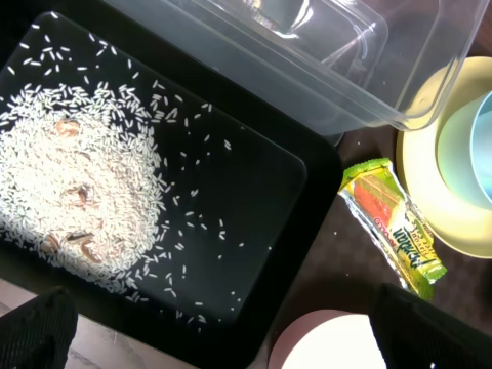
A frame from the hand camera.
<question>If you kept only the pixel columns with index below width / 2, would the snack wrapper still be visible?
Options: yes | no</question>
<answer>no</answer>
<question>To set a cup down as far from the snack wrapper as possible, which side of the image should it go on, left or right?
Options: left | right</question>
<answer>left</answer>
